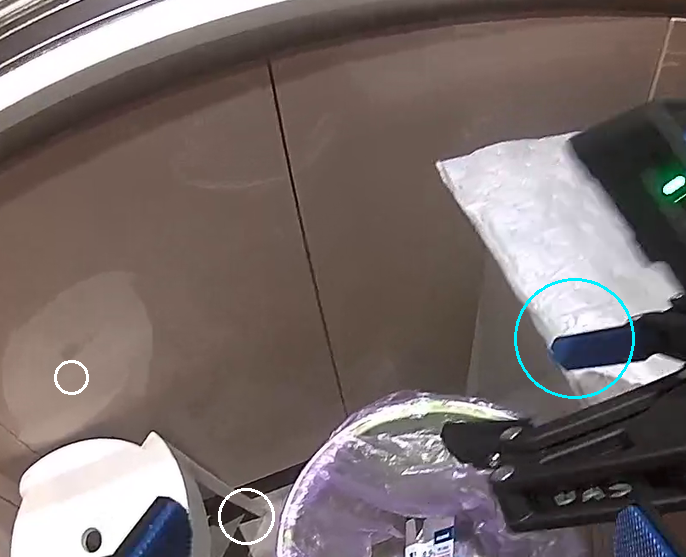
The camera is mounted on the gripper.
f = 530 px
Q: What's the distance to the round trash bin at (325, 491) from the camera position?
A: 43.0 centimeters.
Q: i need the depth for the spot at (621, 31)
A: 46.7 centimeters.
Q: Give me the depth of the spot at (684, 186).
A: 10.1 centimeters.
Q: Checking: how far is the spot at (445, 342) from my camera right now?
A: 79.6 centimeters.
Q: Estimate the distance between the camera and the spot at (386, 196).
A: 54.5 centimeters.
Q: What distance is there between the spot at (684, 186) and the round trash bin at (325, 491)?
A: 40.1 centimeters.
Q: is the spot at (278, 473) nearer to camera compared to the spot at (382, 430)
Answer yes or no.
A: No.
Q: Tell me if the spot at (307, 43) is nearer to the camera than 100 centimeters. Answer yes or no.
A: Yes.
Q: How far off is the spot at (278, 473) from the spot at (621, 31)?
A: 88.8 centimeters.
